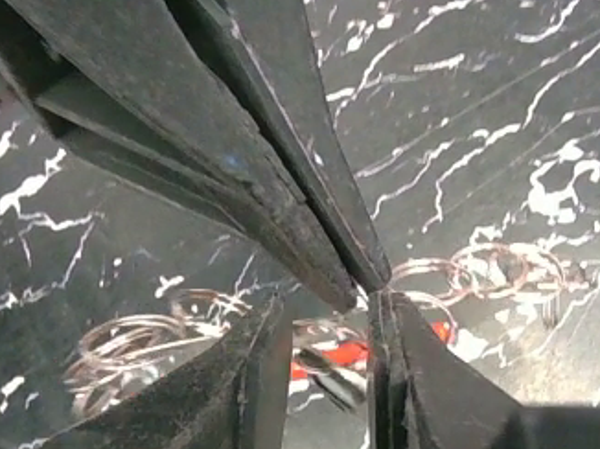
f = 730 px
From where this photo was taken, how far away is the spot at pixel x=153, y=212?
39.1 cm

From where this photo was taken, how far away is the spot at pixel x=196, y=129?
12.6 cm

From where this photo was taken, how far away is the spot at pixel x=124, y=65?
11.5 cm

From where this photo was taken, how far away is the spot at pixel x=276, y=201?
13.8 cm

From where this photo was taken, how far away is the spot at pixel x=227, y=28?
12.3 cm

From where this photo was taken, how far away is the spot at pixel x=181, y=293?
37.4 cm

